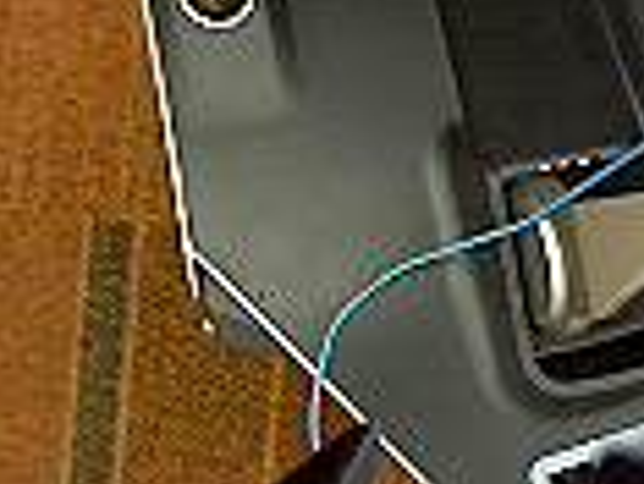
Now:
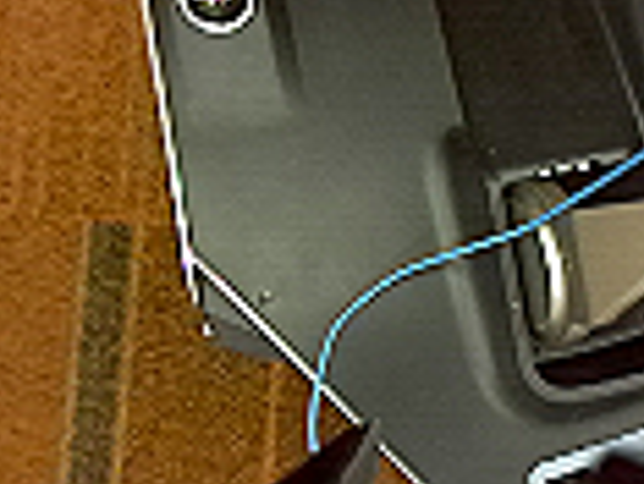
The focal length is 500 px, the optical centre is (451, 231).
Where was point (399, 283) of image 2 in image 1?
[399, 277]
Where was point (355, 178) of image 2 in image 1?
[355, 174]
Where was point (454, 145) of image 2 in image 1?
[453, 141]
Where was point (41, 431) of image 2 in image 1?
[41, 430]
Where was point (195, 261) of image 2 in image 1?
[195, 255]
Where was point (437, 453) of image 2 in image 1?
[438, 448]
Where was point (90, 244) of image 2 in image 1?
[91, 242]
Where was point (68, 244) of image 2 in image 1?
[69, 243]
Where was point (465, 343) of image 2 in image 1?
[465, 338]
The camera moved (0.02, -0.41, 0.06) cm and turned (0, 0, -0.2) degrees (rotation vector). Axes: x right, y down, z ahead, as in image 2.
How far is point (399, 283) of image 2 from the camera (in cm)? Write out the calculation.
Match in image 1: (399, 277)
Lens distortion: small
Without the rotation = (399, 277) rotated by (0, 0, 0.2) degrees = (399, 277)
Disparity in y = 277 - 283 = -6 px, too small to triangulate
Depth by eye ≈ 38.2 cm
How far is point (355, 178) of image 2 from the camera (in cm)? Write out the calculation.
Match in image 1: (355, 174)
Lens distortion: small
Without the rotation = (355, 174) rotated by (0, 0, 0.2) degrees = (355, 174)
Disparity in y = 174 - 178 = -4 px, too small to triangulate
Depth by eye ≈ 39.2 cm
